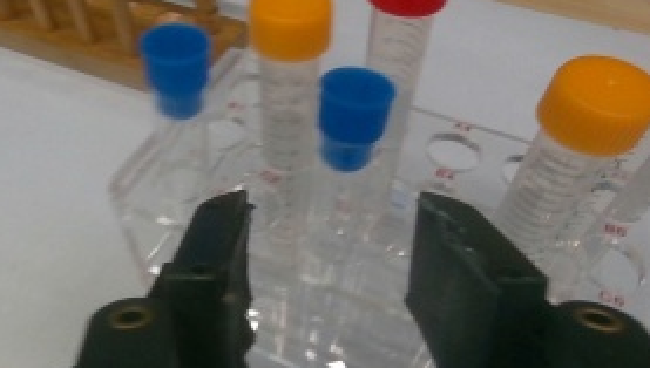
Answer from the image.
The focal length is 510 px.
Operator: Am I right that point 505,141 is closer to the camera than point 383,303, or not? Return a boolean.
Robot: False
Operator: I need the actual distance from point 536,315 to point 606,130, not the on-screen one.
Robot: Roughly 2.1 in.
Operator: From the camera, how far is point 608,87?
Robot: Roughly 4.3 in.
